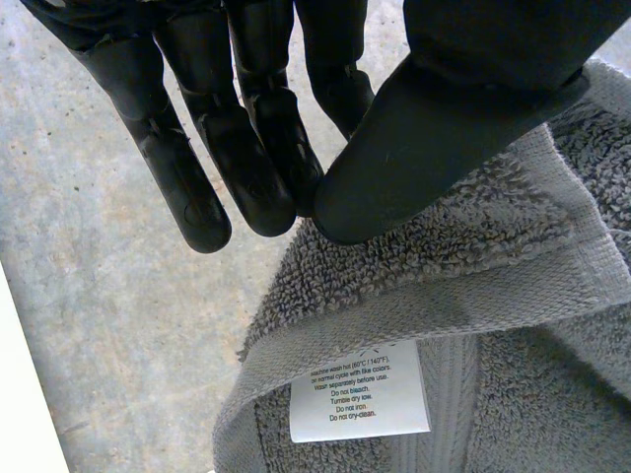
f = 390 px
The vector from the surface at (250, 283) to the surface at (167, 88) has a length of 0.345 metres.
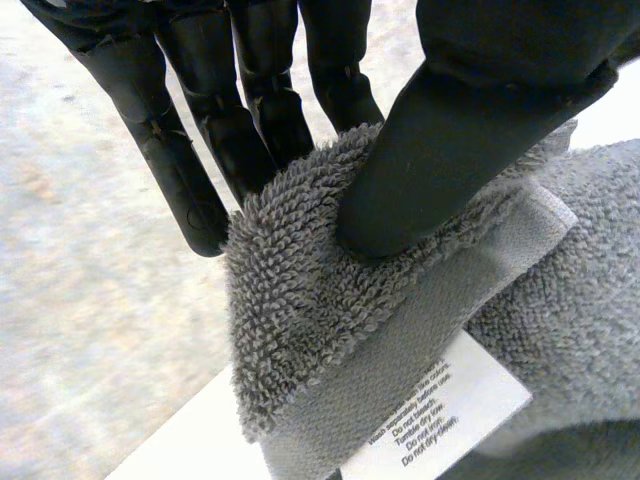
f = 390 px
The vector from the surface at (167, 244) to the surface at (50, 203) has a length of 0.175 metres.
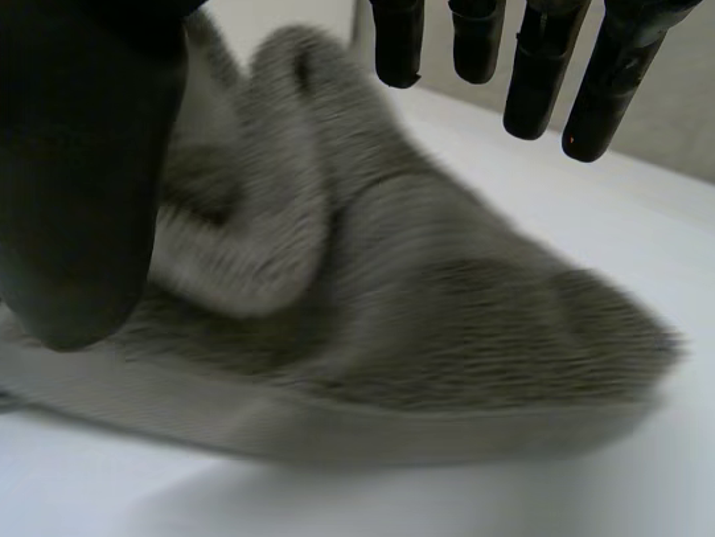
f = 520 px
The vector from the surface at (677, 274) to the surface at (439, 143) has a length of 0.302 metres.
